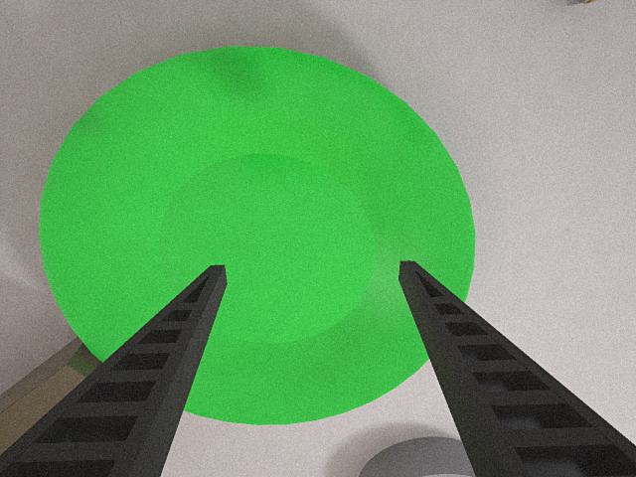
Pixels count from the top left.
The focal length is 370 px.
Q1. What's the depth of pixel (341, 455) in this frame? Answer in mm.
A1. 245

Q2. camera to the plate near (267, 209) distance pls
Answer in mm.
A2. 162

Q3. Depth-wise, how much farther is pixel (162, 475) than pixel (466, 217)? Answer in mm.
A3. 102

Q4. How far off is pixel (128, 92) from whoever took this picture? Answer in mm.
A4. 122

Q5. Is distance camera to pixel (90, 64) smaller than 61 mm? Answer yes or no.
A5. no

